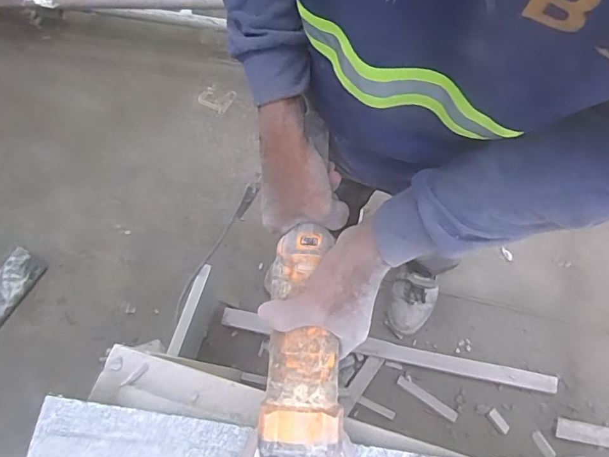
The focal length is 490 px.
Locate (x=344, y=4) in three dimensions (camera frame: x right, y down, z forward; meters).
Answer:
(0.025, -0.140, 0.291)

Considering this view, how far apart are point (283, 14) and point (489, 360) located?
3.631 feet

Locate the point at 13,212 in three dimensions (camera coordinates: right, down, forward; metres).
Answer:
(-0.833, -0.051, 1.420)

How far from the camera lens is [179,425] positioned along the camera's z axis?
522mm

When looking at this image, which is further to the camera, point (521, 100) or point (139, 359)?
point (139, 359)

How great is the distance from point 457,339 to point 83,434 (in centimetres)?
97.3

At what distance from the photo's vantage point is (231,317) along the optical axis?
1277 millimetres

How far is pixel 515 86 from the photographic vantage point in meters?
0.267

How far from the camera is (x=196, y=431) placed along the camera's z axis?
52.0 centimetres

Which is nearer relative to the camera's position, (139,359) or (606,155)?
(606,155)

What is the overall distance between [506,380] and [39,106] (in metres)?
1.557

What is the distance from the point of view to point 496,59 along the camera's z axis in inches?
10.05

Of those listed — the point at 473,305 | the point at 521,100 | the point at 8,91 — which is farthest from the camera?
the point at 8,91

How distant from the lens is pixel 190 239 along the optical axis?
54.87 inches

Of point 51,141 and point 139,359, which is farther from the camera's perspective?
point 51,141

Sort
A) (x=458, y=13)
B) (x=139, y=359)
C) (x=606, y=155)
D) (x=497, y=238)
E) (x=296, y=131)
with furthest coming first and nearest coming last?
(x=139, y=359), (x=296, y=131), (x=497, y=238), (x=606, y=155), (x=458, y=13)

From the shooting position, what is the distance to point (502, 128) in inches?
12.50

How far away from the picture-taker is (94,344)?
4.336 feet

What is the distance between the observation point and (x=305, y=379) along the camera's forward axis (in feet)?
1.420

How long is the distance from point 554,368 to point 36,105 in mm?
1660

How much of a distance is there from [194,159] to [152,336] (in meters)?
0.511

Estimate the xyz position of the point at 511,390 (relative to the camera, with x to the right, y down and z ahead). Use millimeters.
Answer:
(510, 390, 1233)

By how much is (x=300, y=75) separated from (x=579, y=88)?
0.240 metres
